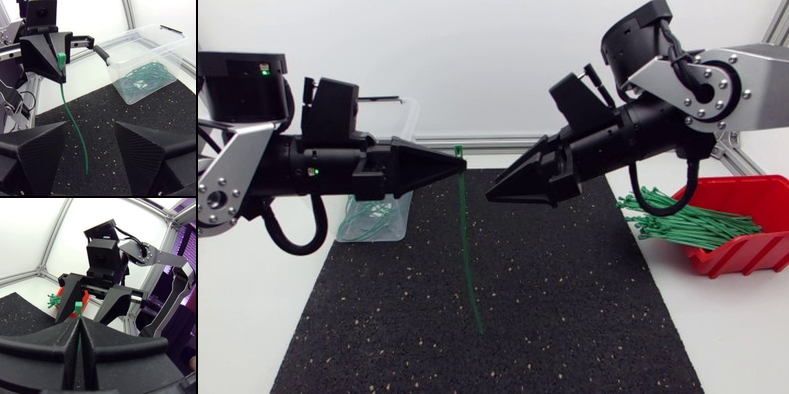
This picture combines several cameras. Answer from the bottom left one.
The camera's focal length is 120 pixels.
**Less than 0.8 in from the camera: is that where the spot at <162, 345> is? Return a boolean.**
false

**does the spot at <153, 283> exceed 60 in in distance from the camera
Return a boolean.**
false

**So how far away from us is the spot at <83, 257> in this picture (inches)? Number only.**
31.0

**What depth would a depth sensor at the camera report for the spot at <175, 307> (inches)? Number only.**
15.3

